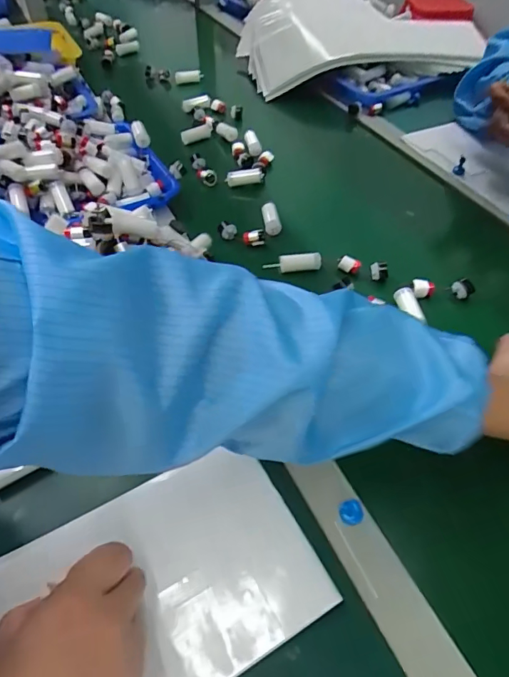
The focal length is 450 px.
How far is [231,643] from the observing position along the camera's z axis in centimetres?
31.4

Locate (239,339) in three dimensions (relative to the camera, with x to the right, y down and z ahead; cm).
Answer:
(-0.8, 0.1, 25.1)

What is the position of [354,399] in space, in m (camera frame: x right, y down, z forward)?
(0.062, 0.038, 0.284)

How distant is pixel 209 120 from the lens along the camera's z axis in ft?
2.67

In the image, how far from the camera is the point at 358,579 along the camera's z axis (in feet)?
1.13

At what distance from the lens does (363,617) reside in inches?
12.69

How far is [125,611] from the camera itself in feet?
0.91

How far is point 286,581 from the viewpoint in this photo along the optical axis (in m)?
0.43

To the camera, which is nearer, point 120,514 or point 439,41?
point 120,514

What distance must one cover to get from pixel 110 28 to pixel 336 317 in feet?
4.35

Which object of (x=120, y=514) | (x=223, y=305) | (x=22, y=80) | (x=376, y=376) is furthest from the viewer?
(x=22, y=80)

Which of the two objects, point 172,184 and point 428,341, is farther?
point 172,184

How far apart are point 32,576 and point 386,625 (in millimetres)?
266

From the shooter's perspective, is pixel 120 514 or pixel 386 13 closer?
pixel 120 514

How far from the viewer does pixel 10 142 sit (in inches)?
24.22

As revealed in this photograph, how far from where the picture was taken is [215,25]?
1.41m

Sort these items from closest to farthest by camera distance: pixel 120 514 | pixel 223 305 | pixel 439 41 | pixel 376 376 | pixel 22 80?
pixel 223 305 < pixel 376 376 < pixel 120 514 < pixel 22 80 < pixel 439 41

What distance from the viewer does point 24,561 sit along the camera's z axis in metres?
0.35

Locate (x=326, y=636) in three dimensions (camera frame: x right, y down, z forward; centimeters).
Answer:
(5.0, 20.7, 31.9)

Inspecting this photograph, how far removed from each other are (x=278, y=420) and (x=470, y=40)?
4.036ft

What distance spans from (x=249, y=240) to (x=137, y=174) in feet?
0.65

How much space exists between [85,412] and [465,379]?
23.0 cm

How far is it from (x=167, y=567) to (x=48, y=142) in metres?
0.57
